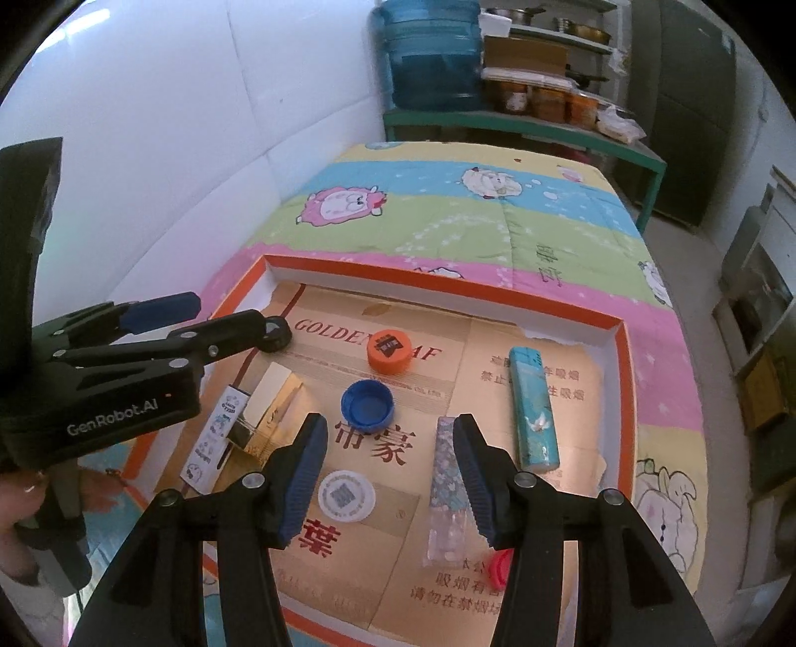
Seen from behind a backlit sign showing this photo, does the teal lighter near [535, 408] appear to the left or right of the white cap near [346, 495]? Answer: left
Which side of the blue cap near [367, 403] would I tap, right or left as seen in the image, to move it closer to the red cap near [500, 567]? Answer: left
Should a planner that only sees the left half of the picture be able to grasp the teal lighter near [535, 408]? Answer: no
A hand sweeping in sideways from the right side of the frame would come level with which one first, the white cap near [346, 495] or the red cap near [500, 567]? Answer: the red cap
